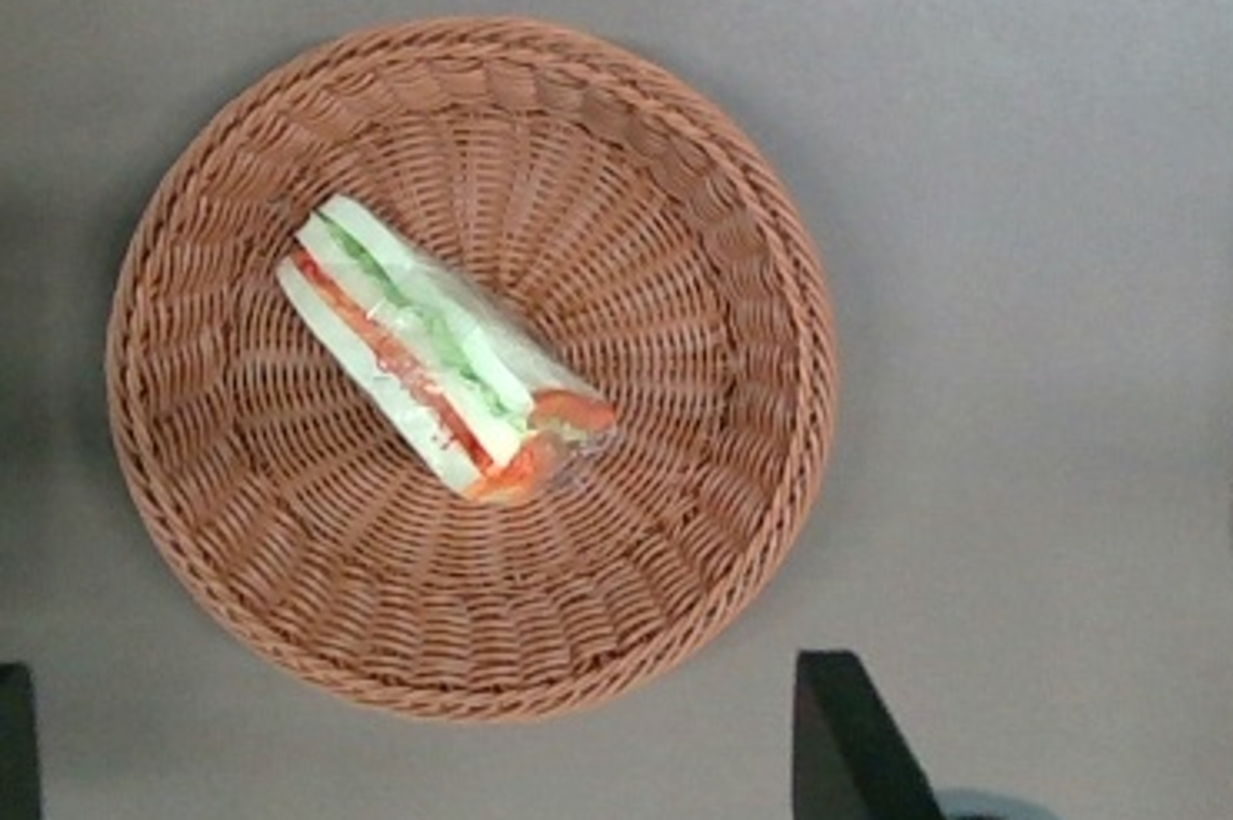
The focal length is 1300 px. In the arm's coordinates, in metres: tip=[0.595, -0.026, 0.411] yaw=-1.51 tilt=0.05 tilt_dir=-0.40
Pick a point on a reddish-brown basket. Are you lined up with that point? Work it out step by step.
Reddish-brown basket: at (514, 145)
Going straight down, the gripper lands at: (542, 249)
Gap right in the image ≈ -0.011 m
Gap up in the image ≈ 0.045 m
Image right, in the arm's axes = (cos(yaw), sin(yaw)) = (cos(-1.51), sin(-1.51)) = (0.061, -0.998)
Image up, in the arm's axes = (-sin(yaw), cos(yaw)) = (0.998, 0.061)
Move = gap right × image right + gap up × image up = -0.011 × (0.061, -0.998) + 0.045 × (0.998, 0.061) = (0.044, 0.014) m
Target = tip + move = (0.595, -0.026) + (0.044, 0.014) = (0.639, -0.012) m
Distance to move = √(0.044² + 0.014²) = 0.046 m
Lined up (within 0.02 m)? 0.046 ≥ 0.02, so no
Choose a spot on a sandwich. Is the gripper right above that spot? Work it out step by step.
Sandwich: at (448, 368)
Going straight down, the gripper lands at: (542, 249)
Gap right in the image ≈ -0.034 m
Gap up in the image ≈ -0.031 m
Image right, in the arm's axes = (cos(yaw), sin(yaw)) = (cos(-1.51), sin(-1.51)) = (0.061, -0.998)
Image up, in the arm's axes = (-sin(yaw), cos(yaw)) = (0.998, 0.061)
Move = gap right × image right + gap up × image up = -0.034 × (0.061, -0.998) + (-0.031) × (0.998, 0.061) = (-0.033, 0.032) m
Target = tip + move = (0.595, -0.026) + (-0.033, 0.032) = (0.562, 0.006) m
Distance to move = √((-0.033)² + 0.032²) = 0.046 m
Lined up (within 0.02 m)? 0.046 ≥ 0.02, so no
